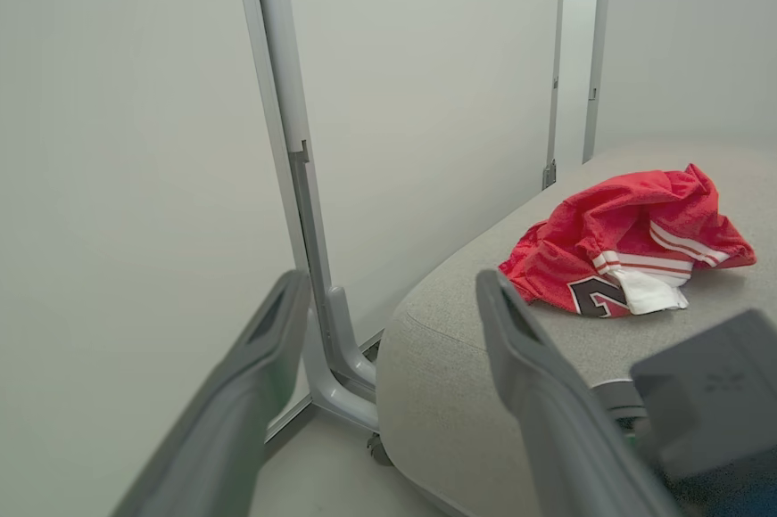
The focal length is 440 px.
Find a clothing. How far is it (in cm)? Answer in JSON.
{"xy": [607, 258], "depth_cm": 39.6}
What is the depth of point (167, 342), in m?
0.525
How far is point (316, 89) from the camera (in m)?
0.644
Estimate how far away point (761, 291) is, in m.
0.416
